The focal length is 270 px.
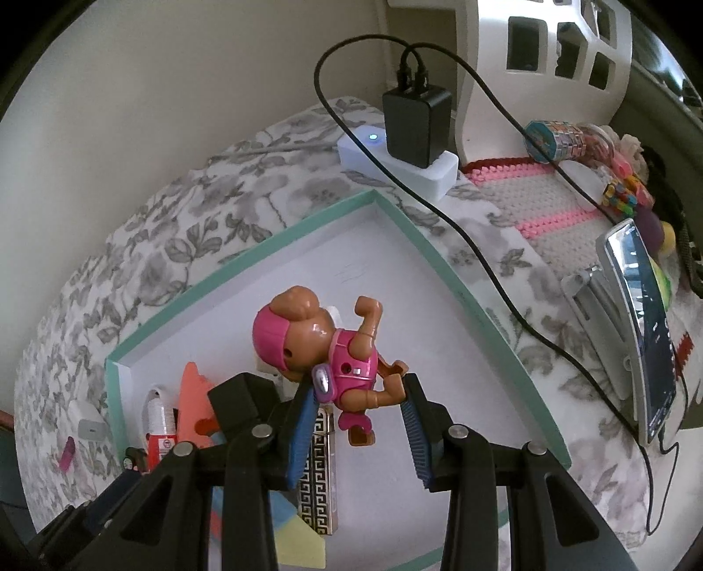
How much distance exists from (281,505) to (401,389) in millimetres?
96

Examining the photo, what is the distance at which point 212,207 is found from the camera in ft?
0.874

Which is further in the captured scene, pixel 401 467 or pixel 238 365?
pixel 238 365

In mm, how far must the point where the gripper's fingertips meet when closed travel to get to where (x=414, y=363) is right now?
48

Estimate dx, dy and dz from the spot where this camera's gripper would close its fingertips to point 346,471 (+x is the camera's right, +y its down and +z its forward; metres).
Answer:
(-0.007, 0.060, 0.012)

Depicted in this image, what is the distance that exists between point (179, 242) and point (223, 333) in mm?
148

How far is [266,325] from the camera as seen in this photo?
0.383 feet

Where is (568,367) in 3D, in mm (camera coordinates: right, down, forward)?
(147, 40, 143)

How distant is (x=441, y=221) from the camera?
205 mm

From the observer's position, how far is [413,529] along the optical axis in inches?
4.70

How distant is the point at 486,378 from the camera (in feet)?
0.493

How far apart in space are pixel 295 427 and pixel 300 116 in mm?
424

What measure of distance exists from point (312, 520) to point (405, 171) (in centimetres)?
26.0

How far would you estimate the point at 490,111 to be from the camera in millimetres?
195

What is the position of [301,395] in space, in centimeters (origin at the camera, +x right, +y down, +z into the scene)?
(-2.2, 3.3, 10.0)

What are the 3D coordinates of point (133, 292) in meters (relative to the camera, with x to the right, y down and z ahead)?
(-0.260, -0.020, 0.237)

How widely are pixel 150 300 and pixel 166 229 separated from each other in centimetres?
10.4

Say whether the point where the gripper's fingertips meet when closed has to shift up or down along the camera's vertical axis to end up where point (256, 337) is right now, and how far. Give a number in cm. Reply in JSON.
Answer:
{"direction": "up", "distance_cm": 2.4}

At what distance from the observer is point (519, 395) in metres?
0.135

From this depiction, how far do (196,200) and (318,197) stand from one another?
17.7 centimetres

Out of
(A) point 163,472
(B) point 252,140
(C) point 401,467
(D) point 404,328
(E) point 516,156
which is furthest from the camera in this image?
(B) point 252,140

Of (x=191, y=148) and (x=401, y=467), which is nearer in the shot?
(x=401, y=467)

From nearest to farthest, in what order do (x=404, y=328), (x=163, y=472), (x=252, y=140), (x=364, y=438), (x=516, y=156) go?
1. (x=163, y=472)
2. (x=364, y=438)
3. (x=404, y=328)
4. (x=516, y=156)
5. (x=252, y=140)

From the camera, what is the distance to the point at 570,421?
0.128 m

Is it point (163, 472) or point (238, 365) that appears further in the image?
point (238, 365)

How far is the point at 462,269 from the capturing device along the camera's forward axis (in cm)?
18.7

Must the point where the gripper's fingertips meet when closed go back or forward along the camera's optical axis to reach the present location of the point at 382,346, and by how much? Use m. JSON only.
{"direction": "forward", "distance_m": 0.041}
